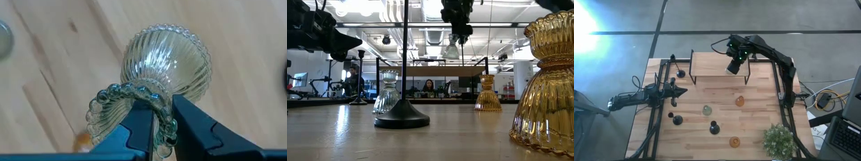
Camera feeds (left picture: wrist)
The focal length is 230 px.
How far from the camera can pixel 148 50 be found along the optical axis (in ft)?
0.50

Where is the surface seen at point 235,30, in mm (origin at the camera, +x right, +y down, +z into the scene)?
(80, -44, 196)

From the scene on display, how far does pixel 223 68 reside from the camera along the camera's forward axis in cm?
20.0

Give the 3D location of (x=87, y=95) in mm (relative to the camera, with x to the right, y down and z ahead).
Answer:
(-91, 25, 369)

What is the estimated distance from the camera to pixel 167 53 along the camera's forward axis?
153 mm

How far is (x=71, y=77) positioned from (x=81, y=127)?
0.08 meters

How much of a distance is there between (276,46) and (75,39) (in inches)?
11.12

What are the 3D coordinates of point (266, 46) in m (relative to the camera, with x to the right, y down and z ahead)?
(0.107, -0.030, 0.194)

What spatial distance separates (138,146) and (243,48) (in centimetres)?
16.8

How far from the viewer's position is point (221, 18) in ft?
0.64

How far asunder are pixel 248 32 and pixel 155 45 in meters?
0.09

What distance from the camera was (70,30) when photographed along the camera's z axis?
360 mm

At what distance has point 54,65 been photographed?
0.37m

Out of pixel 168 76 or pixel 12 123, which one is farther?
pixel 12 123

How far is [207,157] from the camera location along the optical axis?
63 mm

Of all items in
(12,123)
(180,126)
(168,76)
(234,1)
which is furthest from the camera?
(12,123)

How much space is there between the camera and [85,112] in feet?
1.22

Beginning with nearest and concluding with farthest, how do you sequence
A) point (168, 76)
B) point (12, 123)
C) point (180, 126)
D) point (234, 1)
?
point (180, 126), point (168, 76), point (234, 1), point (12, 123)

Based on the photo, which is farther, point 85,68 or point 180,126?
point 85,68

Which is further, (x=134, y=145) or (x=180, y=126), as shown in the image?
(x=180, y=126)

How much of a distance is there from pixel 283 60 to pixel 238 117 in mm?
63

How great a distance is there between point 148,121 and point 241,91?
0.15m

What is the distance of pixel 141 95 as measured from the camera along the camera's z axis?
10.2cm
